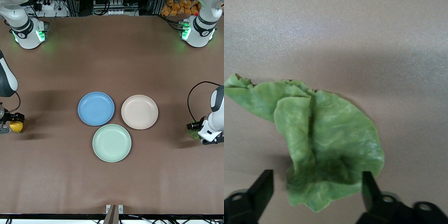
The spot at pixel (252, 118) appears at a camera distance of 150 millimetres.
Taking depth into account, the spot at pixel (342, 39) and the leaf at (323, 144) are 83 millimetres apart.
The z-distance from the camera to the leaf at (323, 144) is 149 millimetres.
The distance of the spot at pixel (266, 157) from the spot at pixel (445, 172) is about 163 millimetres.
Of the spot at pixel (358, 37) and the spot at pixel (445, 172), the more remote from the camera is the spot at pixel (445, 172).
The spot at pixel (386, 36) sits 131 millimetres from the camera.
